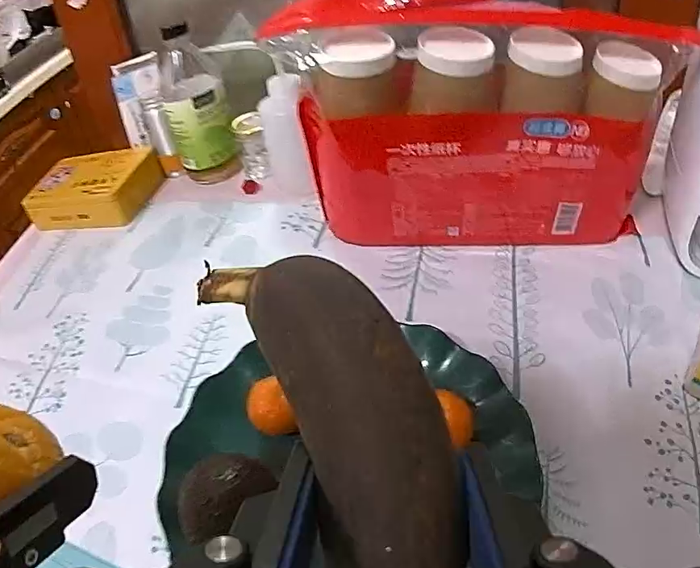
What's the distance from my viewpoint to the blackened banana at [372, 450], in millimetres? It may not be in the frame, in which case answer "missing". -> 95 millimetres
From the camera's point of view, is pixel [42, 59] or the dark avocado farther away? It may not be in the frame, in which case answer "missing". -> Pixel [42, 59]
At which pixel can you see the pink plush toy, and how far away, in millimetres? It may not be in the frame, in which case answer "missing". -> missing
